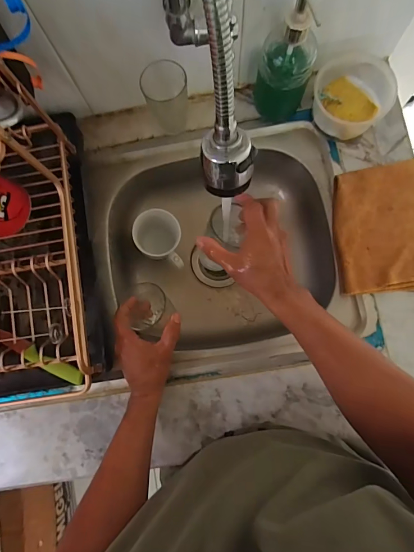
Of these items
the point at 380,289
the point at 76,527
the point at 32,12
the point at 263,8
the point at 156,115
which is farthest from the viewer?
the point at 156,115

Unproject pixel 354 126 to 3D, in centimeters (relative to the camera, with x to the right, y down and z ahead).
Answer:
(22.2, -22.5, 50.9)

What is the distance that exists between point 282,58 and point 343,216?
23.5 centimetres

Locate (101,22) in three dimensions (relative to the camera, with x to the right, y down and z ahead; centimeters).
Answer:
(-12.5, -30.0, 39.7)

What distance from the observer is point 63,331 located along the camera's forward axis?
436 mm

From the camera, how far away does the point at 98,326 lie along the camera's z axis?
0.51 meters

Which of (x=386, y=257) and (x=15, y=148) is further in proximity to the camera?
(x=386, y=257)

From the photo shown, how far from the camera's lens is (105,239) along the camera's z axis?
548mm

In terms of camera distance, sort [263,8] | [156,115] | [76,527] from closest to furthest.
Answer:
[76,527] → [263,8] → [156,115]

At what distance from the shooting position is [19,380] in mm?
487

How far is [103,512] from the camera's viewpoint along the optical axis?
0.34m

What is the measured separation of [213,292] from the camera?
637mm

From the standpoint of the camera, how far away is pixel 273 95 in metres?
0.50

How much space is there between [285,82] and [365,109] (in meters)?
0.14

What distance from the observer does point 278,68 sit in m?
0.45

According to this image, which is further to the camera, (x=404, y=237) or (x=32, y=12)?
(x=404, y=237)

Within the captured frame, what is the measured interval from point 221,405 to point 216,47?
1.429 feet

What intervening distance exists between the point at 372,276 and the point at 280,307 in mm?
193

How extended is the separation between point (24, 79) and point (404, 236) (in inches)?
22.30

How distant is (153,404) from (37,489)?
84.3cm

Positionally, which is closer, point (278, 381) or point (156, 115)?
point (278, 381)

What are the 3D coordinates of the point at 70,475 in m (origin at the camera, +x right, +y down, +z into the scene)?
(-0.204, 0.297, 0.480)

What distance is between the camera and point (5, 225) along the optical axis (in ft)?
1.55
